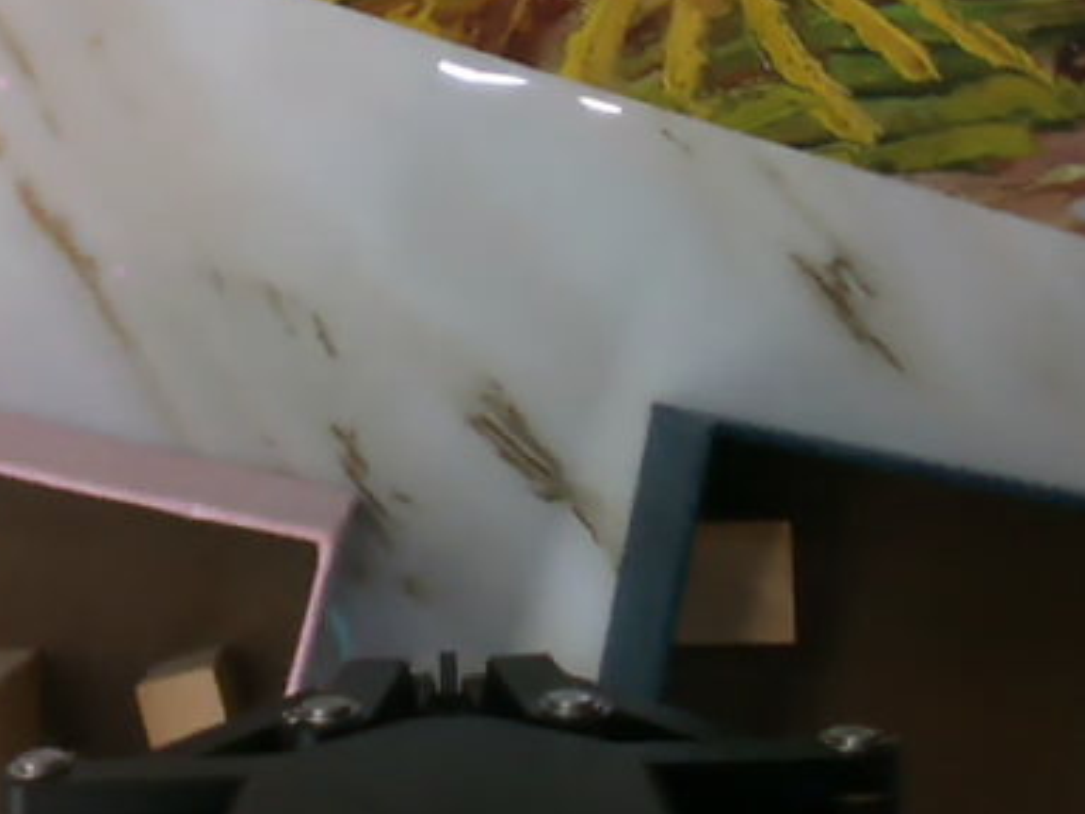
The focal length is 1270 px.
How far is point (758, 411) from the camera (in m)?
0.344
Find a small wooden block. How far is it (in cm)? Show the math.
Position in the image: (736, 611)
Edges: (736, 524), (736, 643)
Apparent size = 643 − 524 = 119 px
Physical size ≈ 2.9 cm
Depth = focal length × physical size ÷ apparent size = 1270 × 2.9 ÷ 119 = 30.9 cm
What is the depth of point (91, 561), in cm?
33.5
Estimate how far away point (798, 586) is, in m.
0.342
